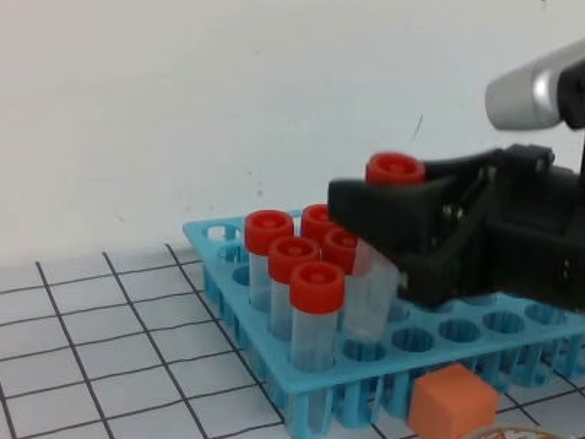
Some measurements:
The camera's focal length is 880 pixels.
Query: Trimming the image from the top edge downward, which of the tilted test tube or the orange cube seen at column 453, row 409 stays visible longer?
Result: The orange cube
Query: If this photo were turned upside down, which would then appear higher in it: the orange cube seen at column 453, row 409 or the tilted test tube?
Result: The orange cube
